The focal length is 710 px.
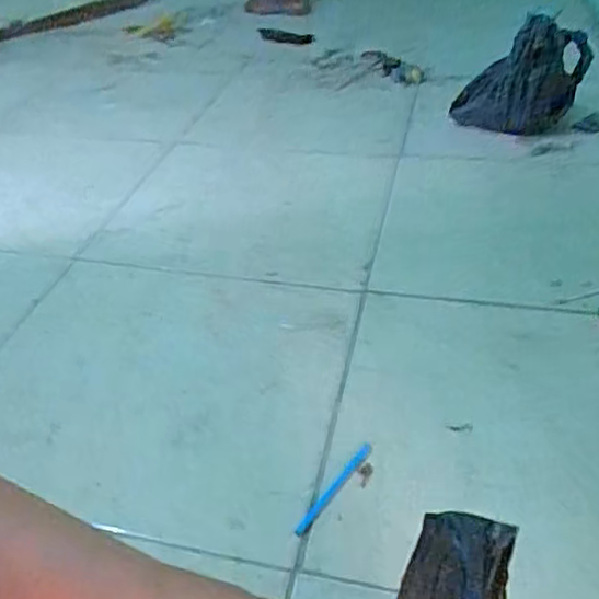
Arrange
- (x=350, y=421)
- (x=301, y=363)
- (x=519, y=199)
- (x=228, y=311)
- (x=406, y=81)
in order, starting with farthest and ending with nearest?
(x=406, y=81)
(x=519, y=199)
(x=228, y=311)
(x=301, y=363)
(x=350, y=421)

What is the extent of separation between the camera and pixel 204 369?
804 millimetres

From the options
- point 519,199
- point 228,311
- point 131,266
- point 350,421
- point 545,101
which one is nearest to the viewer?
point 350,421

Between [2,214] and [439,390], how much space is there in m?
0.824

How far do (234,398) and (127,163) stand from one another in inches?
29.39

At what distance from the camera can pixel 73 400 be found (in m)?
0.797

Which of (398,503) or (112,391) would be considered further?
(112,391)

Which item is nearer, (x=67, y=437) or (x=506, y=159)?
(x=67, y=437)

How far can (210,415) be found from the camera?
0.732m

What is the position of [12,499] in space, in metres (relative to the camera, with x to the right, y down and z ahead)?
(-0.132, 0.092, 0.318)

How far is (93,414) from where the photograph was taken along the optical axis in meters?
0.761

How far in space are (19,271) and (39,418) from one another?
12.63 inches

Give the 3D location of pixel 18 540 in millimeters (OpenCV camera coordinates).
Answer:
(-115, 98, 281)

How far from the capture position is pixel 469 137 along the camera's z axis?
1329mm

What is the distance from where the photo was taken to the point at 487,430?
70.3 cm

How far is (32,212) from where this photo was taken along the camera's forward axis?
117.0 centimetres

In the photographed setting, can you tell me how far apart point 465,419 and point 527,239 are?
0.401m

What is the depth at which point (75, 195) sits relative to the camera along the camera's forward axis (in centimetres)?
124.9

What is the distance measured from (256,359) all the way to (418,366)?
0.182 m

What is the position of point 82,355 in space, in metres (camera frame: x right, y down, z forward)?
(-0.274, 0.071, 0.879)

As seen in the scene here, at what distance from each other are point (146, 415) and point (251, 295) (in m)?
0.239

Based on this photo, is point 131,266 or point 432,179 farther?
point 432,179

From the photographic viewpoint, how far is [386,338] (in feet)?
2.724
